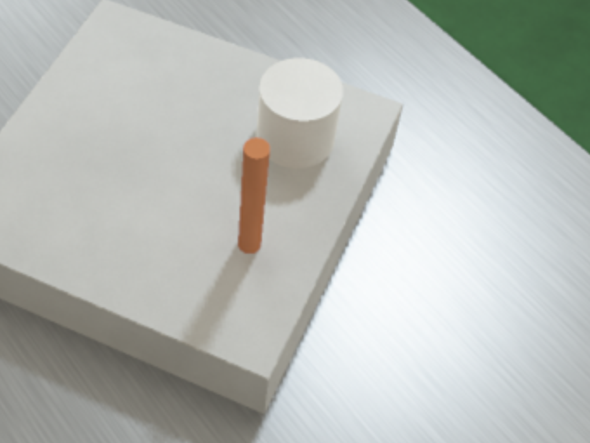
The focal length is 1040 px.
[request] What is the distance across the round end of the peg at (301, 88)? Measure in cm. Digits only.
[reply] 3
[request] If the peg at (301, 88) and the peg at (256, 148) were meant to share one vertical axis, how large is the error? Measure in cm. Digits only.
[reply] 5
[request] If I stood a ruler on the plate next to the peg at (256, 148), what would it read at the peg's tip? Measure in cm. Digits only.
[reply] 6
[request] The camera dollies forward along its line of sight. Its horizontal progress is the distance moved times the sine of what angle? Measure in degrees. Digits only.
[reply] 35
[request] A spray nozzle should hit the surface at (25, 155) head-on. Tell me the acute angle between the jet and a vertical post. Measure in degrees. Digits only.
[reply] 0
